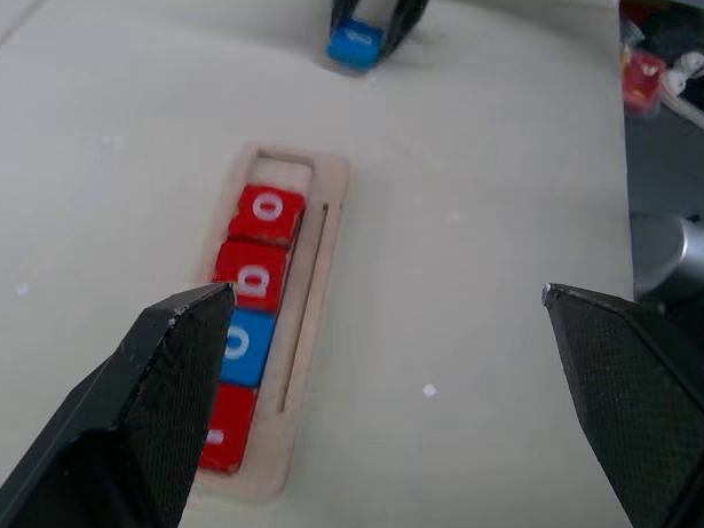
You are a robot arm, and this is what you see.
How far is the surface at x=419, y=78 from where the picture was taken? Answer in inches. Close to 11.2 in.
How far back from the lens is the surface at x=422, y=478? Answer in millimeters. About 179 mm from the camera.
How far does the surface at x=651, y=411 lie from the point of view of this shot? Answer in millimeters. 67 mm or so.
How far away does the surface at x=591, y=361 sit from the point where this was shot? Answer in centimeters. Looks like 8.4 cm.
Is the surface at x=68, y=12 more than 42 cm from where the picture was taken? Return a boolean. false
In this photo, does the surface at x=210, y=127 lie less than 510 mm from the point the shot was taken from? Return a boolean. true
